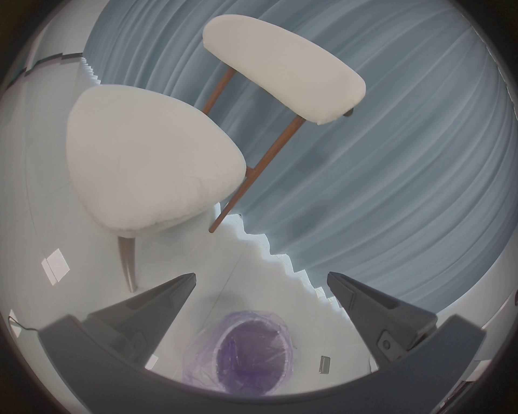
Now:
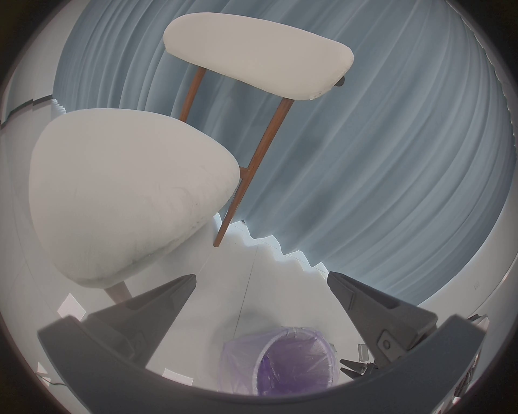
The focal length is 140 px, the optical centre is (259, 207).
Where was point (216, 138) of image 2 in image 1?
[231, 135]
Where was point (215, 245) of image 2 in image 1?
[210, 231]
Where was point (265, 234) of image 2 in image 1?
[258, 231]
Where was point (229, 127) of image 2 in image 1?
[246, 127]
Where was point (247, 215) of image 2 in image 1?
[245, 210]
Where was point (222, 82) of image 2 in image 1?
[248, 85]
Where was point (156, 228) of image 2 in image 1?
[175, 204]
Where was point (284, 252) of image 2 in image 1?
[272, 252]
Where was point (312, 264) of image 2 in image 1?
[295, 270]
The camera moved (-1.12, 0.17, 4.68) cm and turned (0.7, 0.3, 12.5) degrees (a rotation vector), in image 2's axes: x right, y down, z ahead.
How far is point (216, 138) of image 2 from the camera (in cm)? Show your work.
Same point in image 1: (231, 135)
Lens distortion: too large to triangulate
Depth ≈ 47.1 cm
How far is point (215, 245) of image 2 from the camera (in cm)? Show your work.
Same point in image 1: (210, 231)
Lens distortion: small
Corrected for the turn = (210, 231) rotated by (-0.7, -0.3, -12.5) degrees = (216, 243)
Shift in y = 243 − 245 = -2 px, too small to triangulate
Depth ≈ 59.1 cm
